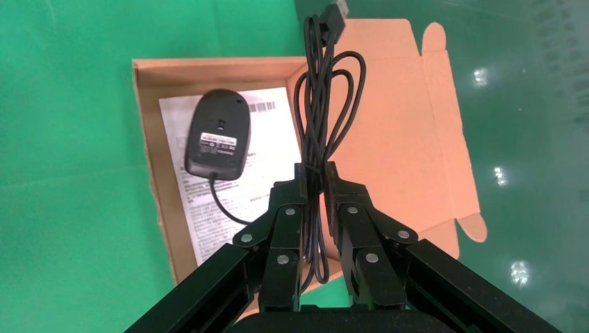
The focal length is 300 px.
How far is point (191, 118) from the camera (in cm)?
31.8
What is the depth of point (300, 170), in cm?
14.6
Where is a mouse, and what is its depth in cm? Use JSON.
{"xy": [217, 133], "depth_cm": 30.3}
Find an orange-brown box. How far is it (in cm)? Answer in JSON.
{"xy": [149, 159], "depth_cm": 28.9}
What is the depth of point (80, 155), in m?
0.269
